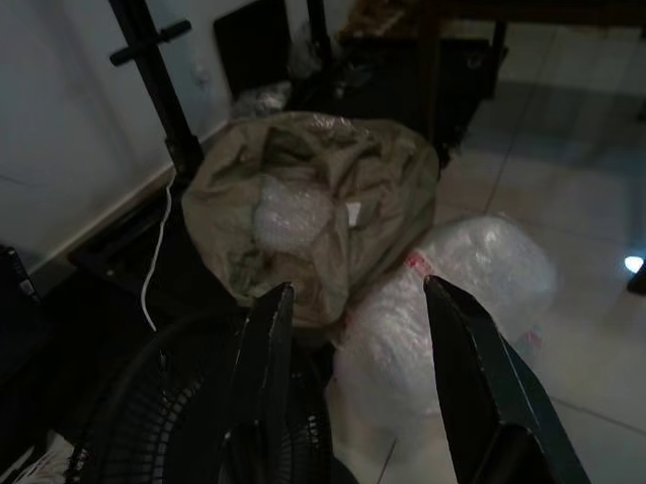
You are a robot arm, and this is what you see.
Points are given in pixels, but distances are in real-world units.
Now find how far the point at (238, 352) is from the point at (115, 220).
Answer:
Approximately 121.8 cm.
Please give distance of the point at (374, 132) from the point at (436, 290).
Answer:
Roughly 86.7 cm.
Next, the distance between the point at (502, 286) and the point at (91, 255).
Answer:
100.6 cm or so.
